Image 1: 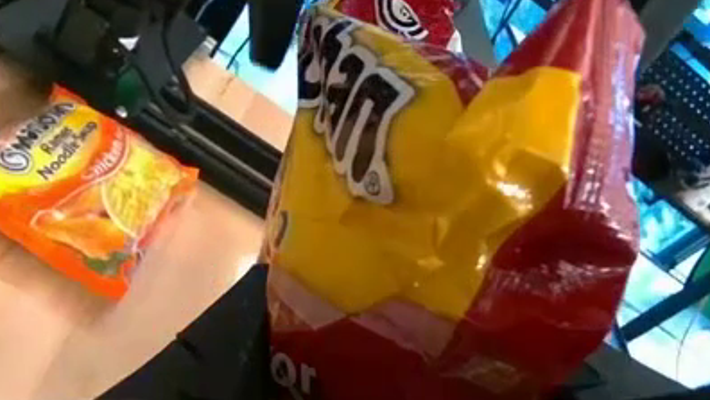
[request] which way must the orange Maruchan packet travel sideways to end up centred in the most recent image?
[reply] right
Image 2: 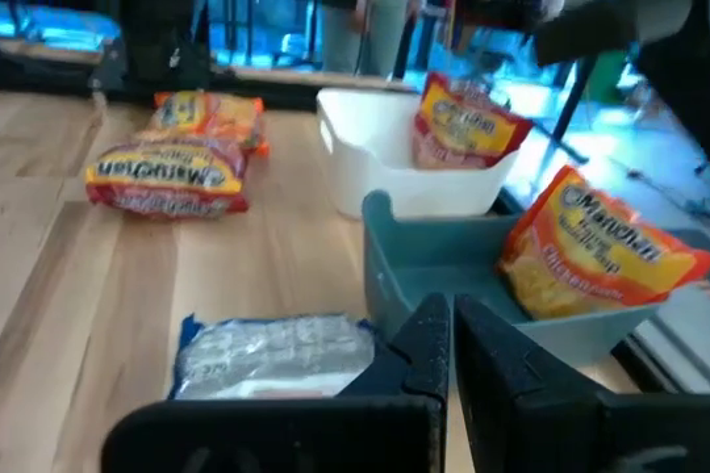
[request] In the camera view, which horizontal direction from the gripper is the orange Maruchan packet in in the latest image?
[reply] right
